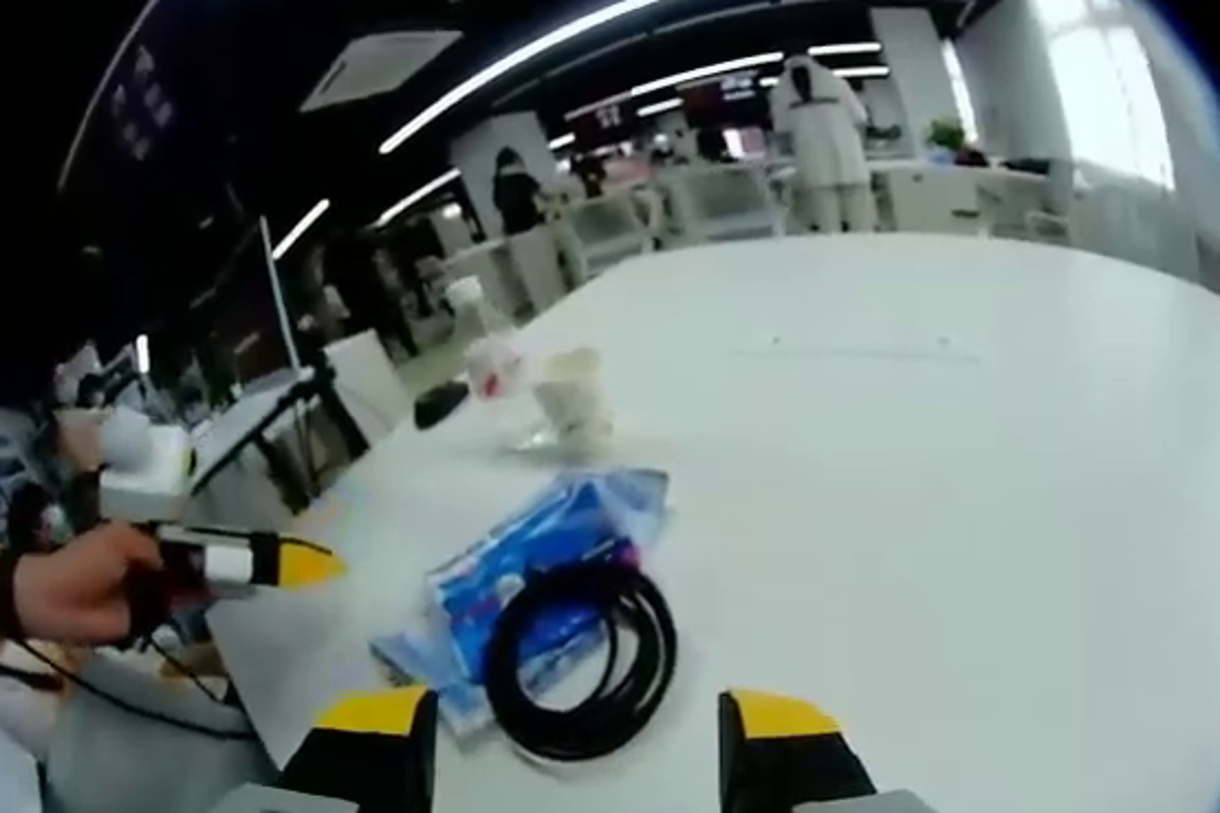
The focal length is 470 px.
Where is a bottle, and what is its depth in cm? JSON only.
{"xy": [496, 380], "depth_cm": 42.3}
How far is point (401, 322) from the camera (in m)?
4.331
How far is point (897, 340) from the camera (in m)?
0.388
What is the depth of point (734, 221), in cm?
212.4
